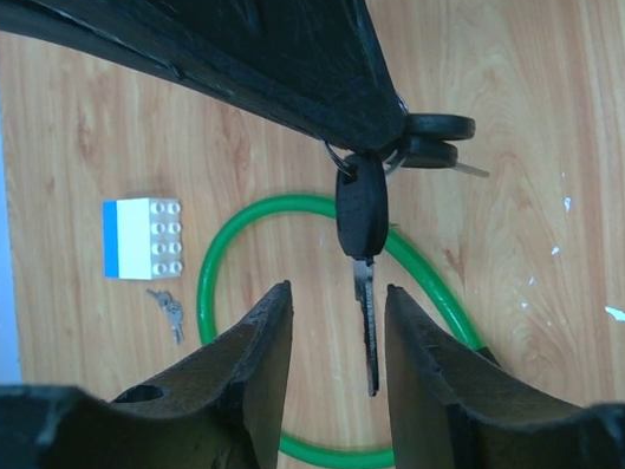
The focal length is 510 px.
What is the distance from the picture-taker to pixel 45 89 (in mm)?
536

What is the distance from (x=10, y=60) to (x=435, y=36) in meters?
0.488

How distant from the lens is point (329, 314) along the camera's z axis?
354 mm

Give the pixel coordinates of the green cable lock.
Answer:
(223, 241)

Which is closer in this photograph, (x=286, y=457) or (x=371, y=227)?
(x=371, y=227)

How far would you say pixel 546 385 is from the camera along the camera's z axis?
0.276m

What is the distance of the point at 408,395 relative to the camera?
8.7cm

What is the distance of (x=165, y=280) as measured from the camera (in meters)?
0.443

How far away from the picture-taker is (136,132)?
459mm

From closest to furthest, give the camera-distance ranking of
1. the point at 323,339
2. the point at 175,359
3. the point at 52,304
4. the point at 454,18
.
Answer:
1. the point at 454,18
2. the point at 323,339
3. the point at 175,359
4. the point at 52,304

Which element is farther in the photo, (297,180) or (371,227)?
(297,180)

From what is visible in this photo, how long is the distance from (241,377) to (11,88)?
2.003 ft

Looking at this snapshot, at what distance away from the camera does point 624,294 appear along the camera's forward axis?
0.831ft

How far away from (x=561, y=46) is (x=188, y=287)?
1.057ft

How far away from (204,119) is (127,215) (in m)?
0.099

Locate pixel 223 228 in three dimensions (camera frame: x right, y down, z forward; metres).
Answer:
(-0.066, -0.004, 0.389)

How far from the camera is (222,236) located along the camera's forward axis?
0.390 metres

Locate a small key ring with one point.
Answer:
(339,162)

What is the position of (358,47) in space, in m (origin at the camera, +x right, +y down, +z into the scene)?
(0.009, -0.037, 0.102)
